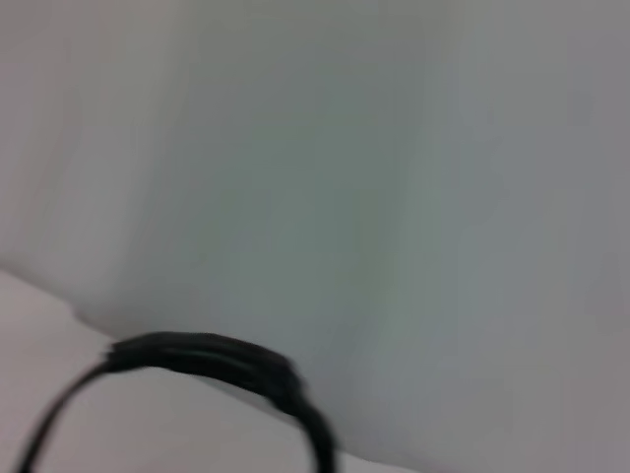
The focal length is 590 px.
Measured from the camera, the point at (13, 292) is 64 cm away.
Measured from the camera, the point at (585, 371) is 41 cm away.
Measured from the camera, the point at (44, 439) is 40 cm away.
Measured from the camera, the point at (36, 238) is 67 cm away.
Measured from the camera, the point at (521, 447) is 44 cm away.
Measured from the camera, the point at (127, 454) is 40 cm away.
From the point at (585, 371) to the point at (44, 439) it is 37 cm.
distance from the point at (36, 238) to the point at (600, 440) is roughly 59 cm
